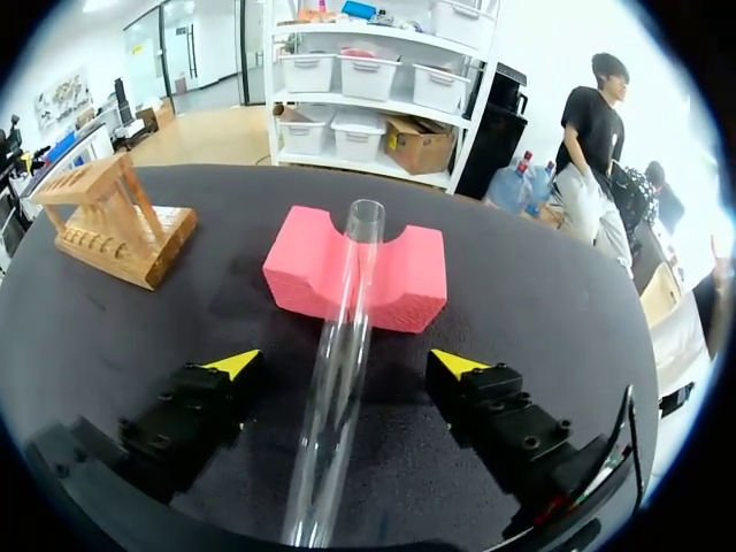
Identify whichever of the point at (386, 343) and the point at (534, 253) lies farther from the camera.
Answer: The point at (534, 253).
Which is nearer in depth, the point at (220, 98) or the point at (404, 395)?
Answer: The point at (404, 395).
Looking at this photo, what's the depth of the point at (185, 308), in centimeters?
Answer: 12 cm.
Find the depth of the point at (352, 85). Measure in centimeters.
Answer: 96 cm.
